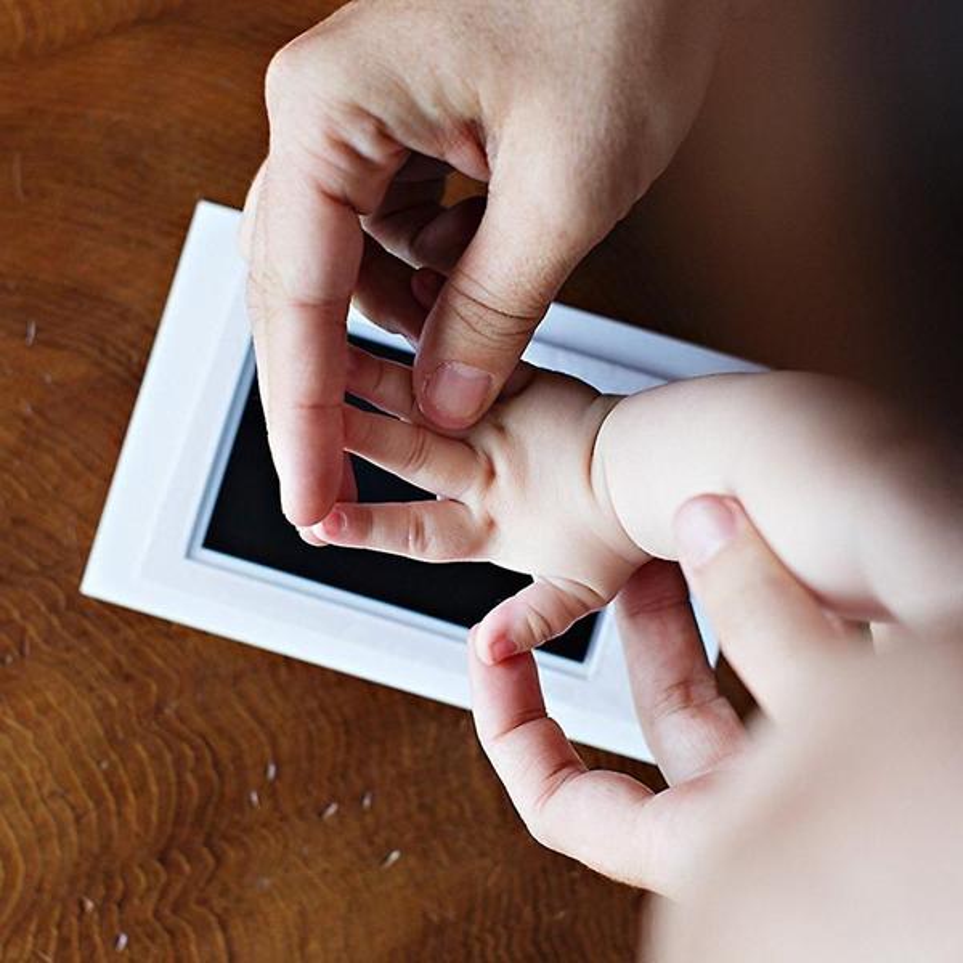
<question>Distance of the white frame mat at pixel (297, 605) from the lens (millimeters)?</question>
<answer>Close to 478 mm.</answer>
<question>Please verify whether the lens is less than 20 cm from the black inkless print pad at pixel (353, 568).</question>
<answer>no</answer>
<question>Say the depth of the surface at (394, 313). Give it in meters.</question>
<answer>I'd say 0.438 m.</answer>
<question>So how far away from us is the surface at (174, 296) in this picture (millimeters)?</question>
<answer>Maybe 474 mm.</answer>
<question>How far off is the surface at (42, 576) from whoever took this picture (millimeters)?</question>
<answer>Around 475 mm.</answer>
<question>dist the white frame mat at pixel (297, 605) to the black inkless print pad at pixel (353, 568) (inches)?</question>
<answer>They're about 0.6 in apart.</answer>
